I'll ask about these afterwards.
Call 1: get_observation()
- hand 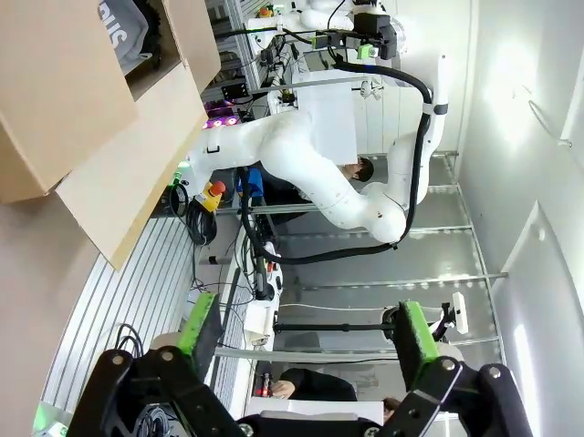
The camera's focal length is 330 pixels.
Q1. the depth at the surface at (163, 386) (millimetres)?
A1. Approximately 87 millimetres.

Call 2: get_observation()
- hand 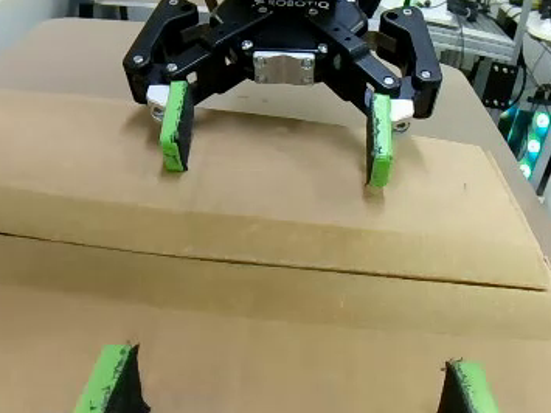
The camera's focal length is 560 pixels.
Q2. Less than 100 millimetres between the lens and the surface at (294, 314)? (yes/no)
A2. No.

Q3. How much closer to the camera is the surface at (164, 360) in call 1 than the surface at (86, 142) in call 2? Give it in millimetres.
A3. 183 millimetres.

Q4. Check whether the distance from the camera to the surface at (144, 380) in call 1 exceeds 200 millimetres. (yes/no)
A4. No.

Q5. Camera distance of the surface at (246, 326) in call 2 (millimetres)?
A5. Approximately 185 millimetres.

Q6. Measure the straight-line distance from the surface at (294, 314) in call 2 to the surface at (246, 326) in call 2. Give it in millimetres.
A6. Approximately 18 millimetres.

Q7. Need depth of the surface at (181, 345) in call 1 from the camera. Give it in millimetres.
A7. Approximately 105 millimetres.

